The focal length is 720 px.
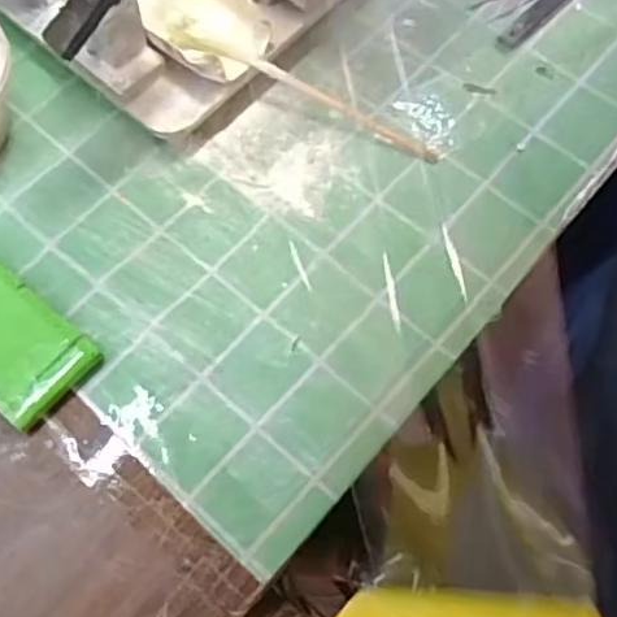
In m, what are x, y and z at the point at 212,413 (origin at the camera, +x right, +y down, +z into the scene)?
(-0.049, 0.053, 0.358)

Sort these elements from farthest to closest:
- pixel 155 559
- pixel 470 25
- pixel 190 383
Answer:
pixel 470 25
pixel 190 383
pixel 155 559

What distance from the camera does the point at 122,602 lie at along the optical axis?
0.325m

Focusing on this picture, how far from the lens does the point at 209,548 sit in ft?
1.086

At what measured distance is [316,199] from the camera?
0.412 meters

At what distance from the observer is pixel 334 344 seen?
1.233 feet

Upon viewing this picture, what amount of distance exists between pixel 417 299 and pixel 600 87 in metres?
0.180

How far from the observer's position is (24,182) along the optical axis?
1.347 feet

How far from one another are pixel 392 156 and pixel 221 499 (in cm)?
21.6

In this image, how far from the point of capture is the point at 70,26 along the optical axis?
0.339 metres

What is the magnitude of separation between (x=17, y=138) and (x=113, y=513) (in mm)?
232

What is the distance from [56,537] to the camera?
33.1cm

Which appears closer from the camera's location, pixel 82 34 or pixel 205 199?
pixel 82 34

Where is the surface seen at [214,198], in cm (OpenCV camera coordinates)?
(-5.4, -6.1, 40.8)

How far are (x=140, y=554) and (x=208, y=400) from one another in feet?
0.265

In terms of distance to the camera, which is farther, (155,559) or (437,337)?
(437,337)

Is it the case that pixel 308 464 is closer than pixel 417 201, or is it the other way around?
pixel 308 464

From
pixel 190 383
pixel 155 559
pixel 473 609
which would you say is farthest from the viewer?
pixel 190 383

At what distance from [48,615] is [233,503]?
0.100m

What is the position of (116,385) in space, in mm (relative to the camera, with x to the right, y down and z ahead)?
(-99, 40, 361)

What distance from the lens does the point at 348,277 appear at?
1.287ft

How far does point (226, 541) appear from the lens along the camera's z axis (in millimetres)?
333

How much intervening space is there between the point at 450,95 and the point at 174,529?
0.973ft
